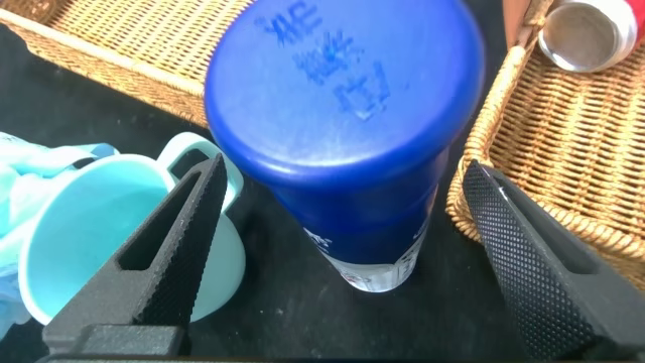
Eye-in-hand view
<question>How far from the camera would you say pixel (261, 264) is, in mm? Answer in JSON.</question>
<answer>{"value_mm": 221}</answer>
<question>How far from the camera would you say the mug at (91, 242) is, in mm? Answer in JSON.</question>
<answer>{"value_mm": 174}</answer>
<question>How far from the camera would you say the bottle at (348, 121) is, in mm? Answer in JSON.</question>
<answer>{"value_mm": 50}</answer>
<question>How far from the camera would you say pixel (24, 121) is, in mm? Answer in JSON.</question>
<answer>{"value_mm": 322}</answer>
